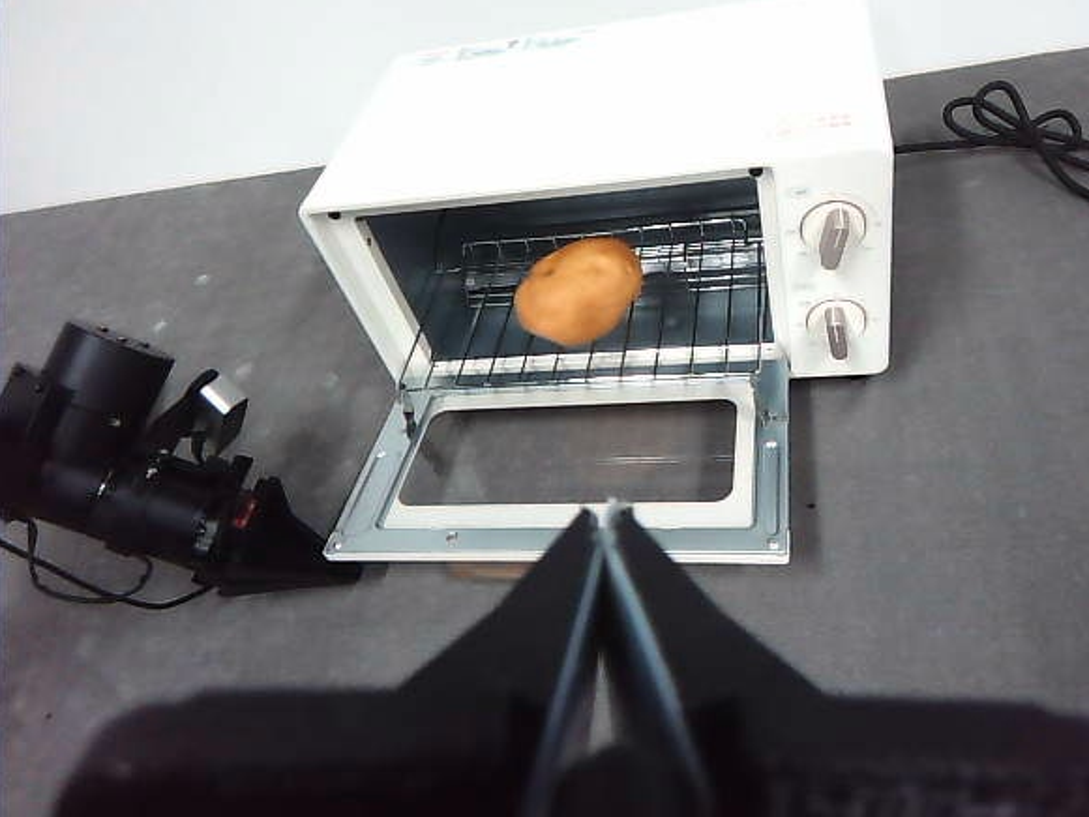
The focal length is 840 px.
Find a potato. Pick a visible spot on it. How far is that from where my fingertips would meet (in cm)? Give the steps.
Where the fingertips would meet: at (610, 527), depth ≈ 13.4 cm
Potato: at (580, 287), depth ≈ 53.5 cm
Ahead = object depth - fingertip depth = 53.5 - 13.4 = 40.1 cm
Right of the fingertips ≈ -2.0 cm
Down from the fingertips ≈ -7.5 cm
Straight-line distance = √(ahead² + right² + down²) = √(40.1² + (-2.0)² + (-7.5)²) = 40.8 cm
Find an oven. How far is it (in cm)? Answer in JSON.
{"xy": [615, 87], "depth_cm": 55.4}
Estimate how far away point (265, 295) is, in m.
0.823
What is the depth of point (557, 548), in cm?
11.3
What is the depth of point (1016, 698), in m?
0.436
